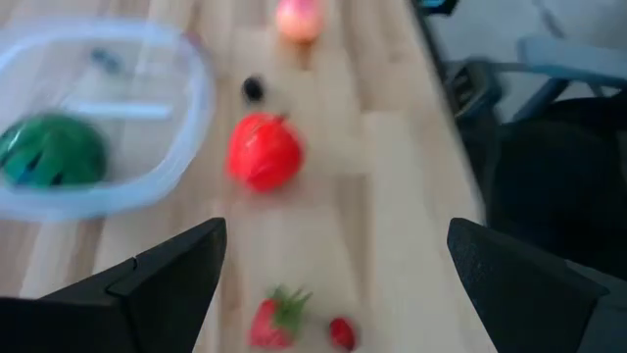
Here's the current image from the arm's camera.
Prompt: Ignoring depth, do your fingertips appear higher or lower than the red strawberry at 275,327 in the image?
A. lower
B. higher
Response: B

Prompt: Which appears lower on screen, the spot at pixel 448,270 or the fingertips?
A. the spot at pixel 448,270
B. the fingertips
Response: A

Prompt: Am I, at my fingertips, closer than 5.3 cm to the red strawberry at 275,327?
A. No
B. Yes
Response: A

